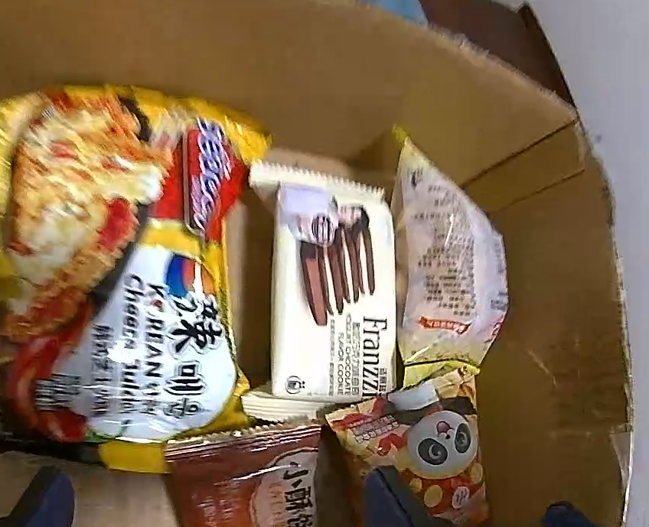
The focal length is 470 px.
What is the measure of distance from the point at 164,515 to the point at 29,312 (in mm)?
103

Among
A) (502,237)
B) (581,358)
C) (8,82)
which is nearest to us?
(8,82)

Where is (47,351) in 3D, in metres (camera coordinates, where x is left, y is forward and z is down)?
(0.094, 0.138, 0.028)

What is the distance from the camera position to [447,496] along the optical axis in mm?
188

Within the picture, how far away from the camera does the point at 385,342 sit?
0.21 metres

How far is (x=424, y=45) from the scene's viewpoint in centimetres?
17.7

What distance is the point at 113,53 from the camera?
163 millimetres

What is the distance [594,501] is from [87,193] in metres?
0.26

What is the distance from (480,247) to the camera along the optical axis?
0.23 m

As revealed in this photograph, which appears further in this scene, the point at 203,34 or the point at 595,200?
the point at 595,200

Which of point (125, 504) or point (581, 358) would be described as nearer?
point (125, 504)

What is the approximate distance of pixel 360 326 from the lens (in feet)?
0.67

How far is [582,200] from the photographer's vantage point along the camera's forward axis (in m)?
0.22

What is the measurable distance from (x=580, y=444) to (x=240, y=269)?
19.0cm

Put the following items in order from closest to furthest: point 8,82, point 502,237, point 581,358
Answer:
point 8,82 → point 581,358 → point 502,237

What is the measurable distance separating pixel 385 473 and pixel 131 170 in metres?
0.14

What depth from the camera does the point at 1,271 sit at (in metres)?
0.13

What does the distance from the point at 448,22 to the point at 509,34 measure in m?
0.38

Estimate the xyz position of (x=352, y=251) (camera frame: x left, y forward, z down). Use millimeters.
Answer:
(-13, 212, -6)

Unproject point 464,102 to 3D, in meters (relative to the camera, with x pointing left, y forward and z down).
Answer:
(-0.070, 0.213, -0.078)

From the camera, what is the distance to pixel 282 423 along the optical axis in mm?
185

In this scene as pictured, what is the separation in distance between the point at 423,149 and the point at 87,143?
17.0cm

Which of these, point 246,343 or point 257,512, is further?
point 246,343
